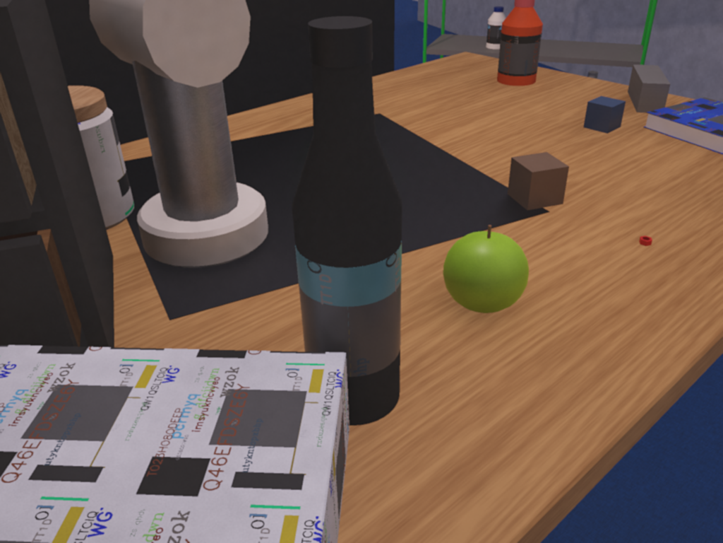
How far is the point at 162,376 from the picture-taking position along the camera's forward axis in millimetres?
341

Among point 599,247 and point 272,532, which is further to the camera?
point 599,247

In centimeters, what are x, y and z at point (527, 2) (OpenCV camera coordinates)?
(25.0, -40.5, 95.3)

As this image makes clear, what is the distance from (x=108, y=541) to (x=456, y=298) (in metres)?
0.293

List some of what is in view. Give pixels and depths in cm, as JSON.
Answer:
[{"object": "block", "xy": [648, 88], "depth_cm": 86.3}]

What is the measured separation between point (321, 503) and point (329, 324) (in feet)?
0.356

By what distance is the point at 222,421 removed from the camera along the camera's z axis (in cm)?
31.2

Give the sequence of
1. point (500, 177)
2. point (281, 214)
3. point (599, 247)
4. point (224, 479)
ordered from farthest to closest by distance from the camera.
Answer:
point (500, 177)
point (281, 214)
point (599, 247)
point (224, 479)

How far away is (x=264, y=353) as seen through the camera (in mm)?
356

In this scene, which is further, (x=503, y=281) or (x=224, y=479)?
(x=503, y=281)

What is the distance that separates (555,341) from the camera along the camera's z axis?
458 millimetres

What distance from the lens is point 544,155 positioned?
647 mm

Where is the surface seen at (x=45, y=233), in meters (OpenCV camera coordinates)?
(-0.210, -0.025, 0.420)

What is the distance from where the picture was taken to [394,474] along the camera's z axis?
36.0 cm

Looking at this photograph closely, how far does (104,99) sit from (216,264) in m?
0.192

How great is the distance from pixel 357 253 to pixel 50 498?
0.589ft

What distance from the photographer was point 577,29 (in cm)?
380.6

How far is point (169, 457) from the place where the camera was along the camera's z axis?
0.294 metres
